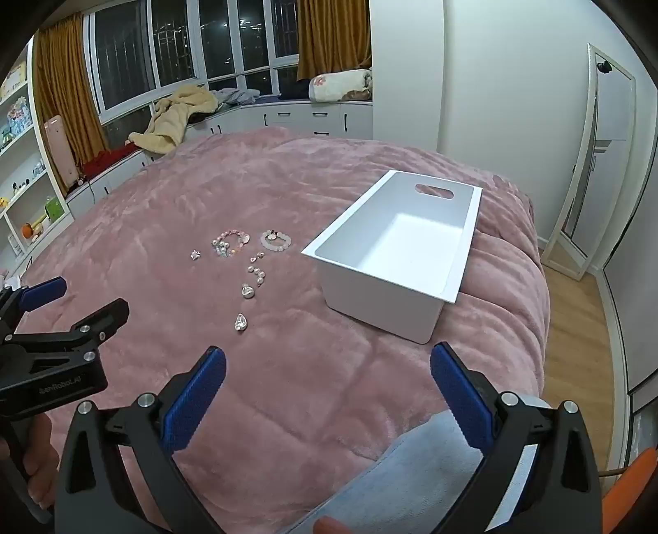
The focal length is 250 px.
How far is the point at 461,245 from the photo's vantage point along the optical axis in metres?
0.272

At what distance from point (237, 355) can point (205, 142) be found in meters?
1.182

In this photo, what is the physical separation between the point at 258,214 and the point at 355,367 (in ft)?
1.352

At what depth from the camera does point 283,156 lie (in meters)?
0.776

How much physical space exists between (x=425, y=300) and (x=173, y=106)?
8.166ft

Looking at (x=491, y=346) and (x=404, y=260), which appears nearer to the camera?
(x=491, y=346)

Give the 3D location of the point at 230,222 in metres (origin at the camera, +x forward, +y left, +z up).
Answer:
(0.539, 0.224, 0.116)

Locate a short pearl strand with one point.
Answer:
(256, 273)

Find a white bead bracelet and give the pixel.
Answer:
(276,240)

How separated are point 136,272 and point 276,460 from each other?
0.478 metres

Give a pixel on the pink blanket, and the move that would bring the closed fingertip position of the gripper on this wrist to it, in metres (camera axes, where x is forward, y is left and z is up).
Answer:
[165,197], offset (0.488, 0.491, 0.261)

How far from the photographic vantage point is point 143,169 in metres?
1.009

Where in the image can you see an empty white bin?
(395, 255)

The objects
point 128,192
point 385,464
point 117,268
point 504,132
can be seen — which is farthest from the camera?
point 504,132

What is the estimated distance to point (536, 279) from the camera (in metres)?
0.329

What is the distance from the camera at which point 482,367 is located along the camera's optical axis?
0.764 ft

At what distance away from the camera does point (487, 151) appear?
107.9cm

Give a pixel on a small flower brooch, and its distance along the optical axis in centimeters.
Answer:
[195,255], 46.9 centimeters

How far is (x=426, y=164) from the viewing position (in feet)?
2.135

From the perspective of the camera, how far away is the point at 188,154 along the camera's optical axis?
0.987m

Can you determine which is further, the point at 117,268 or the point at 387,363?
the point at 117,268

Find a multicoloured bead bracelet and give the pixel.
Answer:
(230, 243)

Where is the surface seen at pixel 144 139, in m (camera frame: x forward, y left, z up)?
(1.289, 1.351, 0.976)
